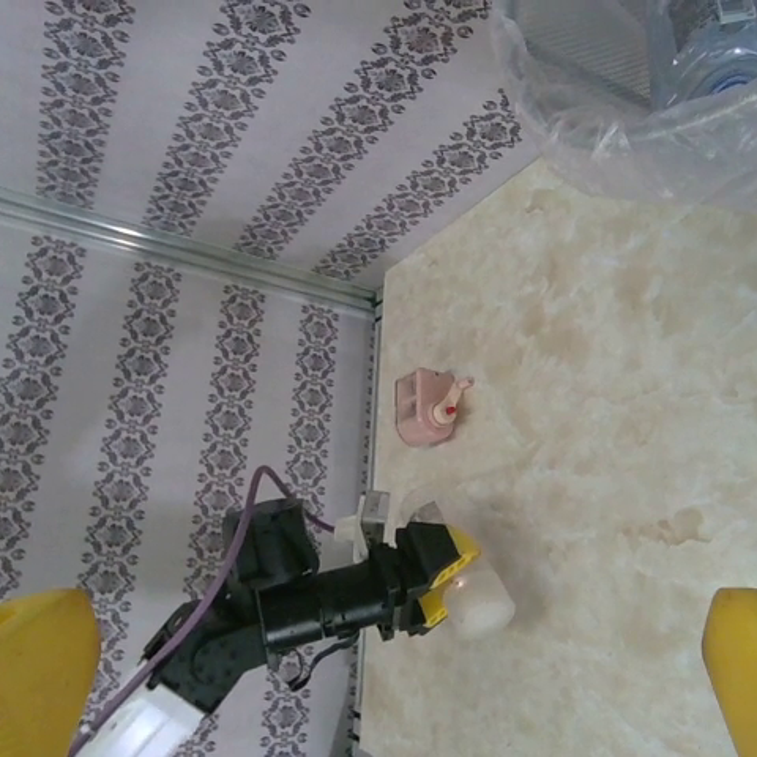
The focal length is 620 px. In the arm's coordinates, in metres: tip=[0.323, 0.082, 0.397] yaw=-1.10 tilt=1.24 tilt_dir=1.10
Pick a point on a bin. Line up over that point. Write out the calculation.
Bin: at (713, 133)
Going straight down, the gripper lands: right of the image
Error right in the image ~ 0.013 m, after correcting for the viewing angle (in raw pixels, the point is left of the landing spot)
Error up in the image ~ 0.140 m
Image right, in the arm's axes = (cos(yaw), sin(yaw)) = (cos(-1.10), sin(-1.10)) = (0.454, -0.891)
Image up, in the arm's axes = (-sin(yaw), cos(yaw)) = (0.891, 0.454)
Move = error right * image right + error up * image up = 0.013 * (0.454, -0.891) + 0.140 * (0.891, 0.454) = (0.131, 0.052) m
Goal = tip + move = (0.323, 0.082) + (0.131, 0.052) = (0.454, 0.134) m
Length of the move = sqrt(0.131**2 + 0.052**2) = 0.141 m
Lined up before moving (within 0.02 m)? 0.141 >= 0.02, so no
